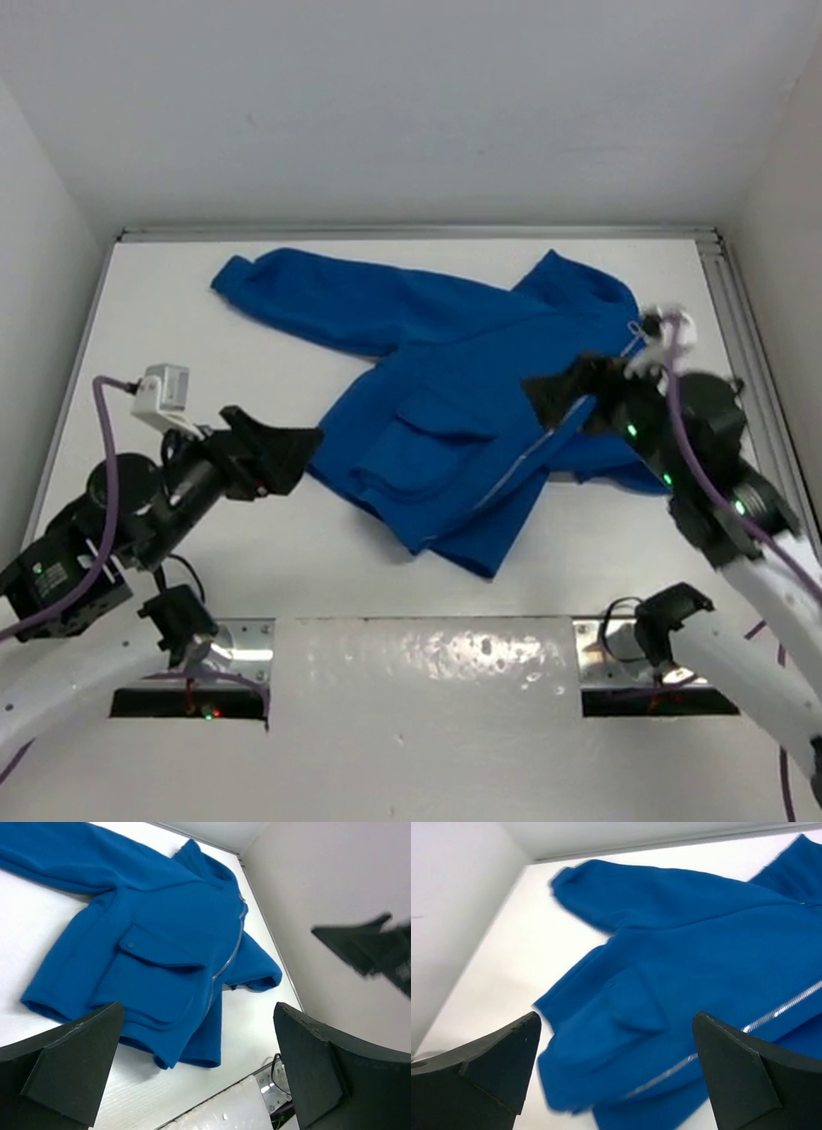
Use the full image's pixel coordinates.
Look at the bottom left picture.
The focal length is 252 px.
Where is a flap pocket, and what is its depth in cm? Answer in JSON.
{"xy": [154, 953], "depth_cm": 48.0}
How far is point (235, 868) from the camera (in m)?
0.855
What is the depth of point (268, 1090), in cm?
56.0
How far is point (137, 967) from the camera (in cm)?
43.9
